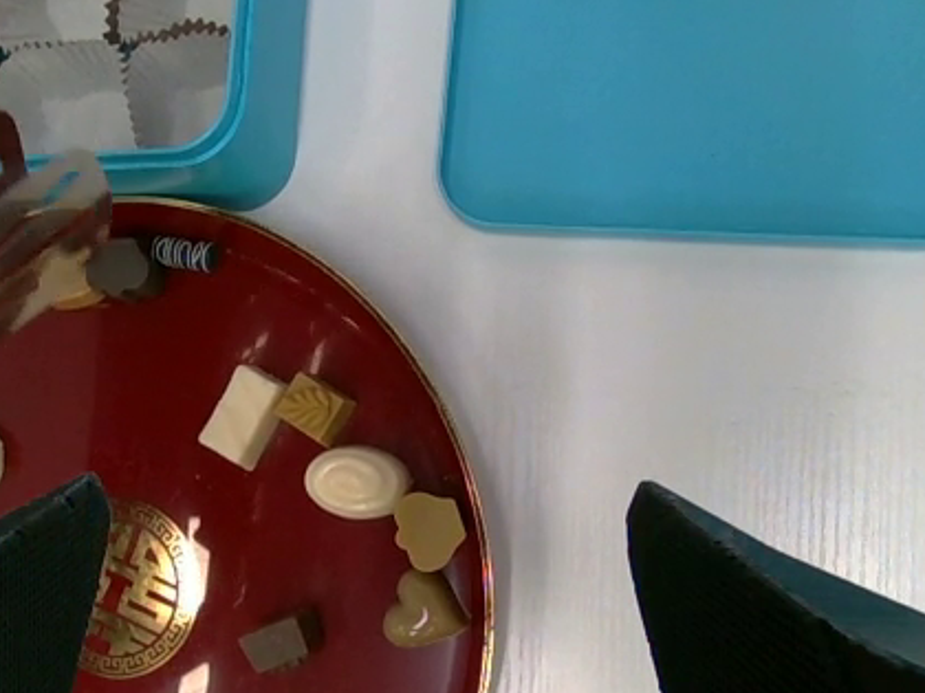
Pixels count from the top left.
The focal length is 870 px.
I need to line up with the teal tray at [697, 53]. How far sideways, in millimeters? Format: JSON Positive means right. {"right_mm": 116}
How far back from the lens is the gold emblem at [148, 586], in millimeters? Format: JSON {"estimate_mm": 337}
Must the jaws be moved left so they line up with the red plate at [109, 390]? Format: JSON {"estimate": true}
side-to-side offset of the gold emblem at [148, 586] from fingertips
[millimeters] Format: JSON Use signs: + is right. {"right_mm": -88}
The teal tray at [697, 53]: still ahead of the fingertips after they advance 410 mm in the direction they face? Format: JSON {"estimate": false}
